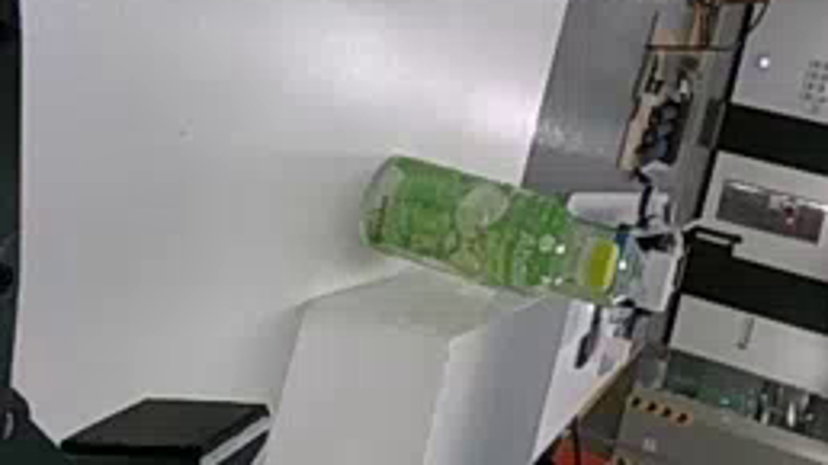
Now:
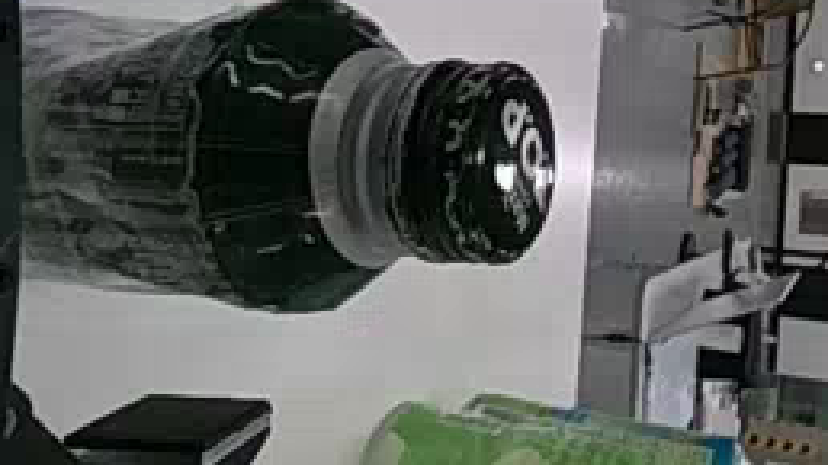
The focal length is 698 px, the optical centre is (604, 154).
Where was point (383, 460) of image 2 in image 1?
[387, 183]
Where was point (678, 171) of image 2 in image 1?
[613, 133]
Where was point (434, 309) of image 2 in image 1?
[433, 99]
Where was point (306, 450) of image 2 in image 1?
[346, 149]
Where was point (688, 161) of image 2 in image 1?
[624, 124]
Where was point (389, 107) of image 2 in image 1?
out of view
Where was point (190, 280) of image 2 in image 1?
out of view
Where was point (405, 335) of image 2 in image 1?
[413, 106]
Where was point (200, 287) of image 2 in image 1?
out of view
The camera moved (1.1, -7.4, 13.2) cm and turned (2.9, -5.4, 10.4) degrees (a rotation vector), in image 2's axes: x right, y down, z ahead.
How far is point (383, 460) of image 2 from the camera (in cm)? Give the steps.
In image 1: (387, 183)
Lens distortion: small
Without the rotation = (387, 183) rotated by (-2.9, 5.4, -10.4) degrees = (468, 249)
Shift in y = 249 - 460 = -211 px
Pixels from centre = 249 - 154 = 95 px
Depth = (focal length * move down - pixels from centre * move ahead) / shift = (698 * (-7.4) - 95 * 13.2) / (-211) = (-5165.2 - 1254) / (-211) = -6419.2 / (-211) = 30.4 cm
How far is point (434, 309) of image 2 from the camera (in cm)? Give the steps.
In image 1: (433, 99)
Lens distortion: small
Without the rotation = (433, 99) rotated by (-2.9, 5.4, -10.4) degrees = (497, 160)
Shift in y = 160 - 309 = -149 px
Pixels from centre = 160 - 154 = 6 px
Depth = (focal length * move down - pixels from centre * move ahead) / shift = (698 * (-7.4) - 6 * 13.2) / (-149) = (-5165.2 - 79.2) / (-149) = -5244.4 / (-149) = 35.2 cm
